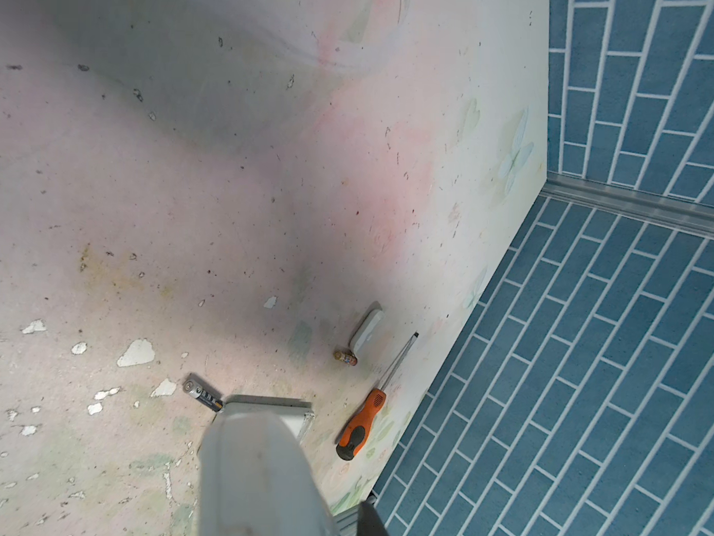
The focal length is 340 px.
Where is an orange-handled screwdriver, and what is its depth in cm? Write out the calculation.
Location: (361, 424)
Endpoints: (341, 458), (409, 339)
Size in pixels = √((409 − 341)² + (458 − 339)²) = 137 px
Real size ≈ 18.6 cm
Distance = focal length × real size ÷ size in pixels = 340 × 18.6 ÷ 137 = 46.2 cm
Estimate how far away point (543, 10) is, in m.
0.378
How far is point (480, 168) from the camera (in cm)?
43.9
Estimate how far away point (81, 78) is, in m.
0.139
